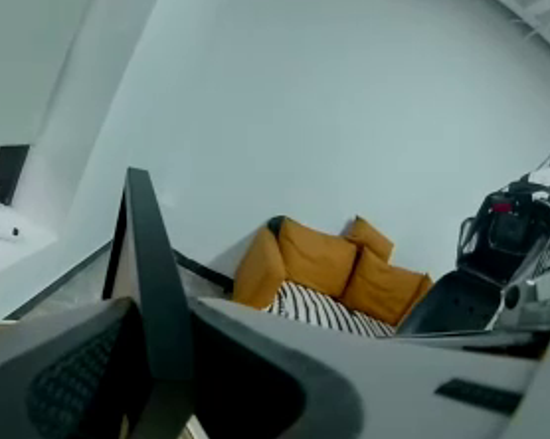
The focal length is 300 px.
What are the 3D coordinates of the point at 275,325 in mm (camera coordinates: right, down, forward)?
(1, 34, 101)

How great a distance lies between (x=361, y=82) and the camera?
1.823 m

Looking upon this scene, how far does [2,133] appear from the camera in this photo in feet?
1.811

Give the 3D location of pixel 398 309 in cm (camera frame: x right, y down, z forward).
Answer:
(79.0, 56.7, 201.0)

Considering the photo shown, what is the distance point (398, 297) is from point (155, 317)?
6.989ft

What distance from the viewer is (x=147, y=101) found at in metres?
1.044

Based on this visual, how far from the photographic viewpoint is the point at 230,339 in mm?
88

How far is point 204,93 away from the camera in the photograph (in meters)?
1.660

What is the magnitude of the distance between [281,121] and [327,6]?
786 millimetres

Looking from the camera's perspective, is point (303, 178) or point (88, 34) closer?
point (88, 34)

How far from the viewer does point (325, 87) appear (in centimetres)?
179.2

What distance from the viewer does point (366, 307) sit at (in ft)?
6.377

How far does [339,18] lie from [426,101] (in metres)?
0.770

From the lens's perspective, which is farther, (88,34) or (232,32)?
(232,32)

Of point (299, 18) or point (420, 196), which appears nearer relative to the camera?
point (299, 18)

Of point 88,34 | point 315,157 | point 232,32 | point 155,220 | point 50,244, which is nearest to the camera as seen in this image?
point 155,220

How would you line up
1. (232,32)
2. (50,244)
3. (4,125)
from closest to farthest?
(4,125)
(50,244)
(232,32)

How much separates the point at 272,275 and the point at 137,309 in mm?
1309

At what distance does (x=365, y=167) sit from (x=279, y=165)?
0.544 m

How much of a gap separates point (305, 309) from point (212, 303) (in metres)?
1.511

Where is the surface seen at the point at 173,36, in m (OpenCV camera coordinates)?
(-0.347, -0.699, 0.965)

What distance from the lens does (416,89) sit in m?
1.903

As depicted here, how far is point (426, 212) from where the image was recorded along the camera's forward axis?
2.135 m
